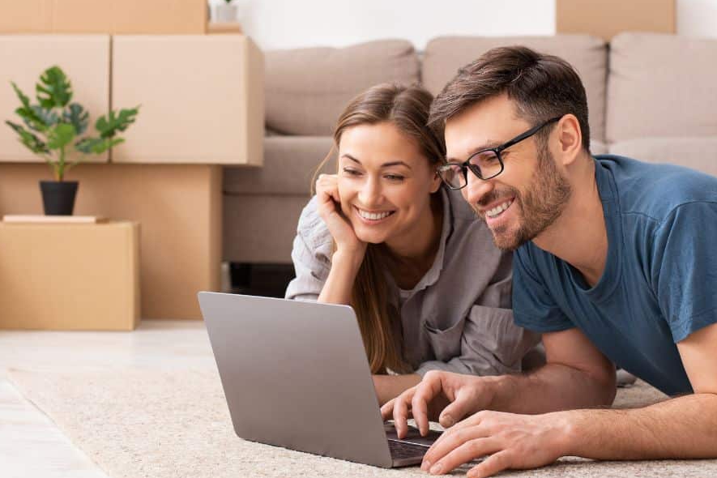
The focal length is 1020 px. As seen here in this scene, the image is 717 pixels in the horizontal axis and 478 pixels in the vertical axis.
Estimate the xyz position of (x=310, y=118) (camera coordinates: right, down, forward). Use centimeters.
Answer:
(-18, -47, 395)

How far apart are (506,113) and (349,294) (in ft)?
1.68

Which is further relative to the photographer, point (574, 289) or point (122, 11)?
point (122, 11)

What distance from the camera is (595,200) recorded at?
139 centimetres

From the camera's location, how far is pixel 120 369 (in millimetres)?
2296

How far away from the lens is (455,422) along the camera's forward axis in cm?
144

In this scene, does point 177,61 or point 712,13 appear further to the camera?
point 712,13

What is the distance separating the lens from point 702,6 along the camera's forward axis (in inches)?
183

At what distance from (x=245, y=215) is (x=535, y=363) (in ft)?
5.16

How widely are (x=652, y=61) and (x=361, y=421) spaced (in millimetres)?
2998

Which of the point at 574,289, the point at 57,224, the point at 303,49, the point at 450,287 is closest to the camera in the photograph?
the point at 574,289

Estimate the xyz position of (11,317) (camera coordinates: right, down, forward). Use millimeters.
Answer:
(-987, 222, 2922)

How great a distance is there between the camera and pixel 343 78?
3.98m

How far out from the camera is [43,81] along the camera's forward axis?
116 inches

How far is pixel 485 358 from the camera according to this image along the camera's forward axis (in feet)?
5.95

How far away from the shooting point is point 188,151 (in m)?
3.08

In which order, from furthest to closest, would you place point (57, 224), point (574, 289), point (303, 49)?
point (303, 49)
point (57, 224)
point (574, 289)

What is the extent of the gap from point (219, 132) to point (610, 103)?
1.68m

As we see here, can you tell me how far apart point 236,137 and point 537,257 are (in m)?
1.71

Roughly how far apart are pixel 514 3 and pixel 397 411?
3.64 metres

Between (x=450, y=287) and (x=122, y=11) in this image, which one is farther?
(x=122, y=11)

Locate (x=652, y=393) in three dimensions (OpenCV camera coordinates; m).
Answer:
(0.58, 0.31, 2.02)

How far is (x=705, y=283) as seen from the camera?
1243 millimetres
